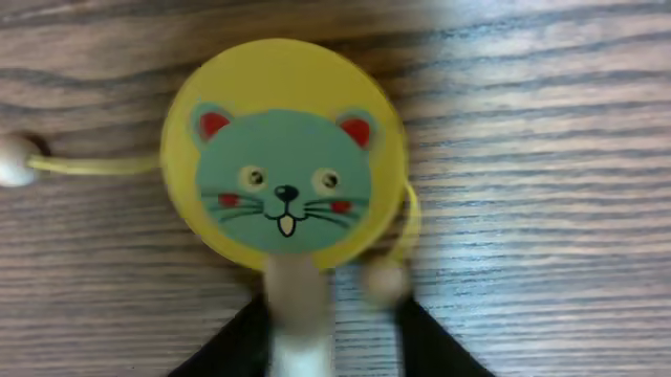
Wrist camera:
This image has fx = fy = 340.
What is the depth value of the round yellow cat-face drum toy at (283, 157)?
Estimated at 70 millimeters.
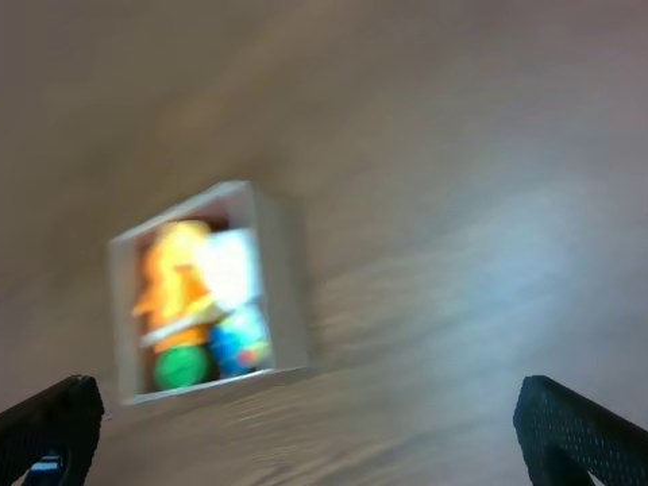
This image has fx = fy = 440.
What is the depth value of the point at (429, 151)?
Estimated at 436 millimeters.
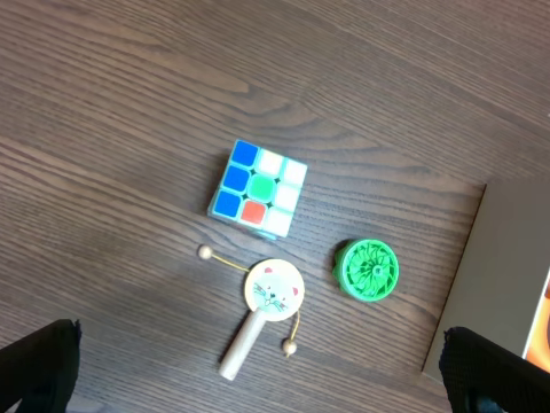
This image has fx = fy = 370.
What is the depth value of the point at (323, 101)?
Estimated at 342 millimeters.
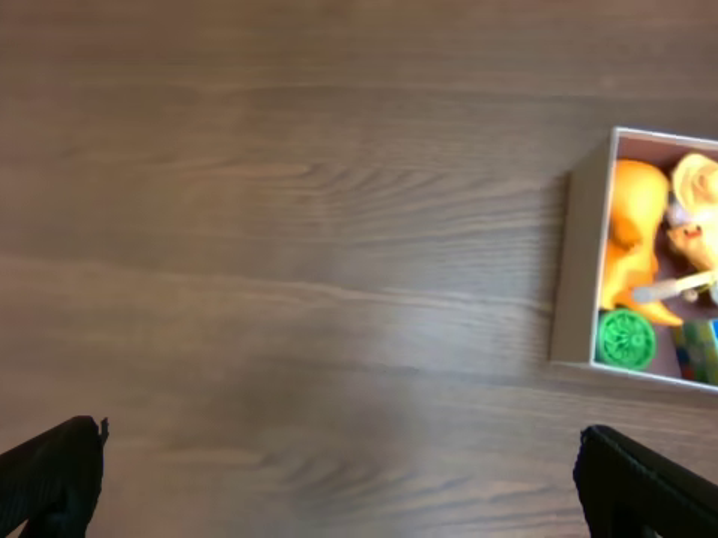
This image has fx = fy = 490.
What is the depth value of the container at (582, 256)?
Estimated at 411 millimeters.
